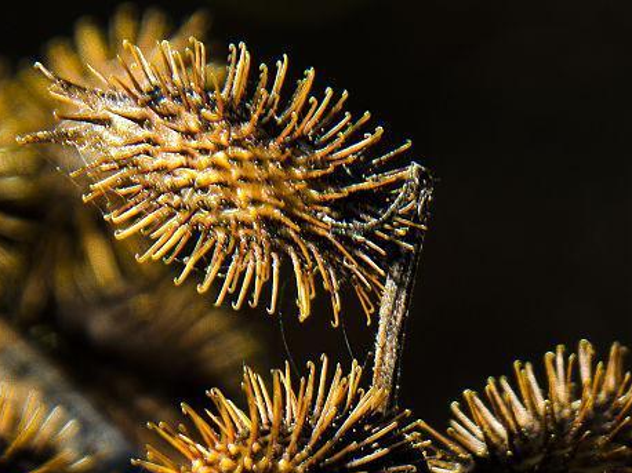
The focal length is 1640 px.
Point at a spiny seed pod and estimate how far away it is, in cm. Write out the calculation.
Position in the image: (239, 175)
Edge pixels: (50, 86), (402, 246)
Apparent span = √((402 - 50)² + (246 - 86)²) = 387 px
Actual span ≈ 2.4 cm
Depth = focal length × actual span / apparent span = 1640 × 2.4 / 387 = 10.2 cm
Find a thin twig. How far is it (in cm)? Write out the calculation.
Position in the image: (400, 288)
Edge pixels: (388, 403), (422, 167)
Apparent span = √((422 - 388)² + (403 - 167)²) = 238 px
Actual span ≈ 1.5 cm
Depth = focal length × actual span / apparent span = 1640 × 1.5 / 238 = 10.3 cm
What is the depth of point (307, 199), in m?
0.099
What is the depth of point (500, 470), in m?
0.107
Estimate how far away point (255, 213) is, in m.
0.099
